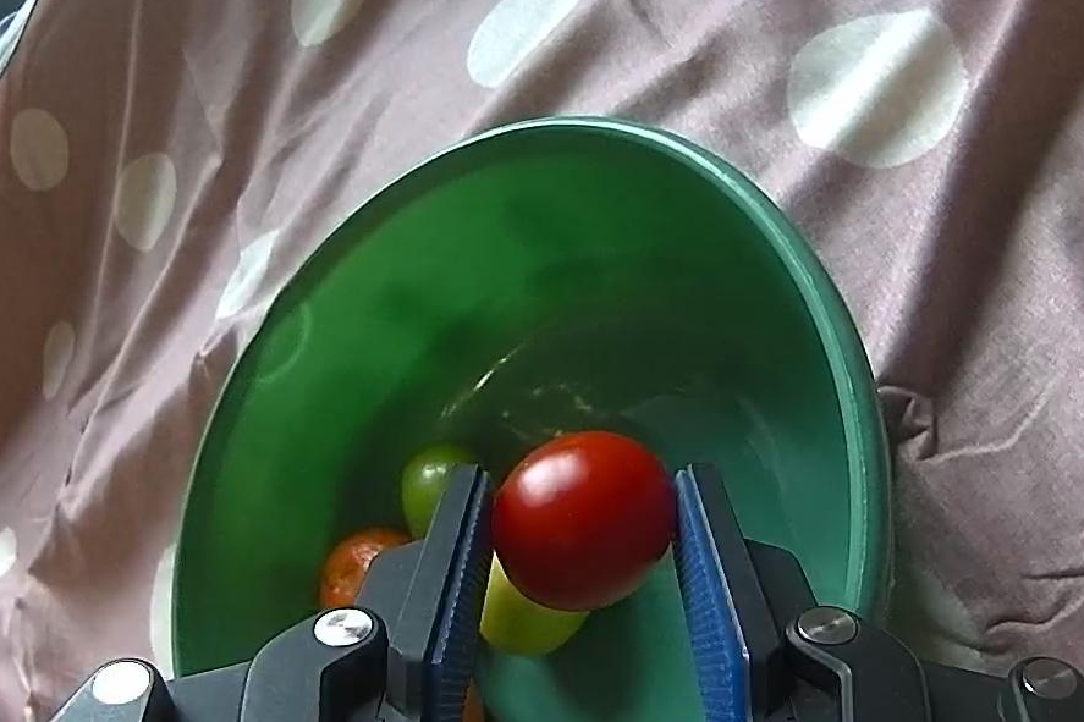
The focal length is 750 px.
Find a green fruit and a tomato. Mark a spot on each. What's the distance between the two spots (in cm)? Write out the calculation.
Green fruit: pixel (421, 483), depth: about 21.8 cm
Tomato: pixel (584, 511), depth: about 11.2 cm
Offset in the image plane: about 5.5 cm
Depth offset = 21.8 - 11.2 = 10.6 cm
Straight-line distance = sqrt(offset in the image plane^2 + depth offset^2) = sqrt(5.5^2 + 10.6^2) = 11.9 cm
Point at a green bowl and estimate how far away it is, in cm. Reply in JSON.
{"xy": [571, 274], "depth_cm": 23.6}
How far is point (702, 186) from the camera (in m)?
0.15
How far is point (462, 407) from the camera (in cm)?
25.3
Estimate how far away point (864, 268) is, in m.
0.21
